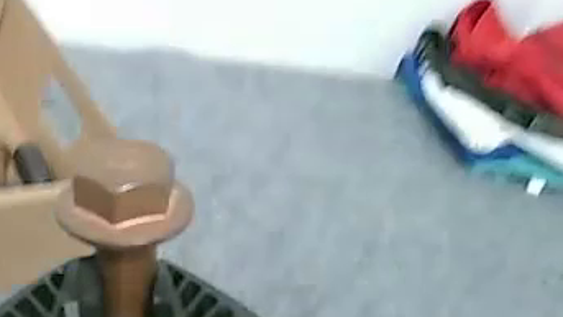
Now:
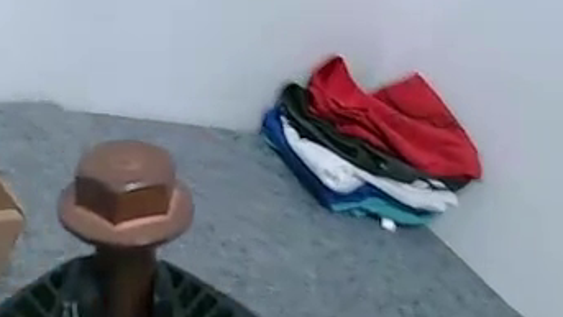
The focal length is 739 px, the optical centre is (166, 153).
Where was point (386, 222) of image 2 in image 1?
[534, 185]
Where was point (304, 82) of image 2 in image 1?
[446, 28]
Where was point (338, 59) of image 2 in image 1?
[487, 2]
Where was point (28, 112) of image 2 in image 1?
[154, 61]
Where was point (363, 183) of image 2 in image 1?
[508, 141]
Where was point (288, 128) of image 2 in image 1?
[427, 79]
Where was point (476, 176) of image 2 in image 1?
out of view
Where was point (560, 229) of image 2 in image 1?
out of view
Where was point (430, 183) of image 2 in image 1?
out of view
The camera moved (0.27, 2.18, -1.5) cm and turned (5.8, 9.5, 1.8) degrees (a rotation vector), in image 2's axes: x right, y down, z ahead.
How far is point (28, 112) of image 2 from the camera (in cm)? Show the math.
Match in image 1: (154, 61)
Lens distortion: small
Without the rotation = (154, 61) rotated by (-5.8, -9.5, -1.8) degrees = (29, 138)
Disparity in y = 138 - 112 = 26 px
Pixels from centre = 138 - 153 = -15 px
Depth = (focal length * move down - pixels from centre * move ahead) / disparity = (739 * 2.18 - (-15) * (-1.5)) / 26 = (1611.02 - 22.5) / 26 = 1588.52 / 26 = 61.1 cm
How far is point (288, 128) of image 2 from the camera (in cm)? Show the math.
Match in image 1: (427, 79)
Lens distortion: small
Without the rotation = (427, 79) rotated by (-5.8, -9.5, -1.8) degrees = (293, 150)
Disparity in y = 150 - 128 = 22 px
Pixels from centre = 150 - 153 = -3 px
Depth = (focal length * move down - pixels from centre * move ahead) / disparity = (739 * 2.18 - (-3) * (-1.5)) / 22 = (1611.02 - 4.5) / 22 = 1606.52 / 22 = 73.0 cm
